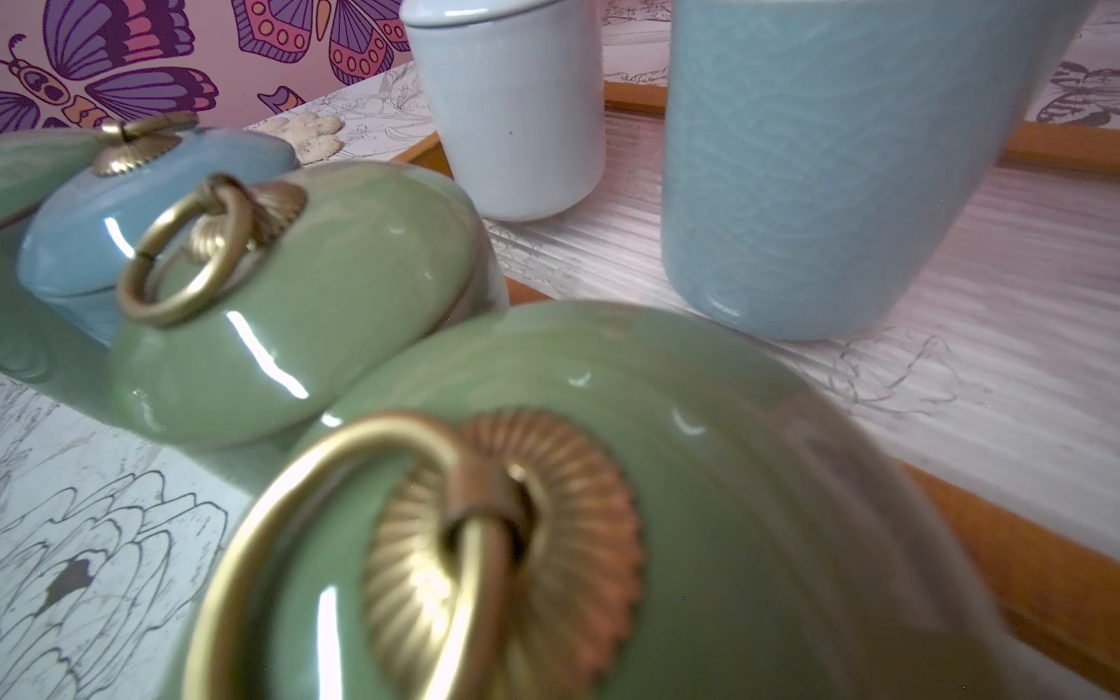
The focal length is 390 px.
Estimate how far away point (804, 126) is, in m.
0.081
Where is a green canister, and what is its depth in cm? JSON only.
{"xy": [741, 538], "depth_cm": 4.9}
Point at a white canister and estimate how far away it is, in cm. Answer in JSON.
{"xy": [507, 56], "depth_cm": 13.3}
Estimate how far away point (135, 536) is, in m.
0.137
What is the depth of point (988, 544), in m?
0.081
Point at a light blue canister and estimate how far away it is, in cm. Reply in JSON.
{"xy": [87, 227], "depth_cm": 9.6}
